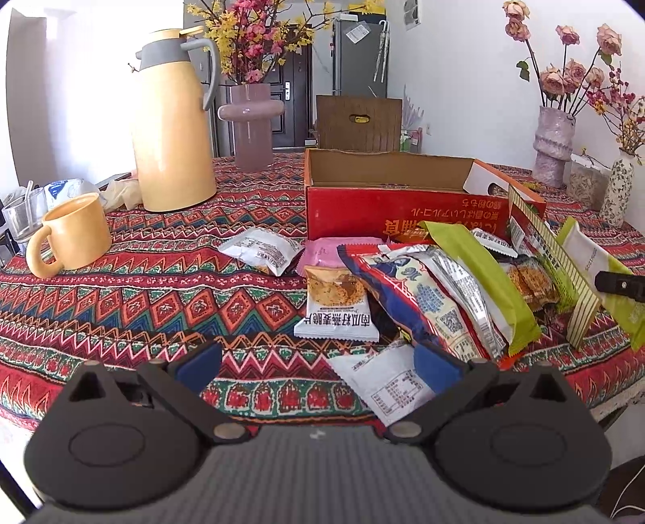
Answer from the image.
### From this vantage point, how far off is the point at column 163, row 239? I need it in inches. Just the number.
14.4

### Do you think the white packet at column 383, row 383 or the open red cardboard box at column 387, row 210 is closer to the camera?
white packet

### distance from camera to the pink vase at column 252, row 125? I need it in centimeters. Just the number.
58.6

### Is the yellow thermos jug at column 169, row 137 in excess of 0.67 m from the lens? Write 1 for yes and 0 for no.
0

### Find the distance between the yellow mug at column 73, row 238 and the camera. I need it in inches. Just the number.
11.3

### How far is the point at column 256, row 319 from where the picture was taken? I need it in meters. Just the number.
0.235

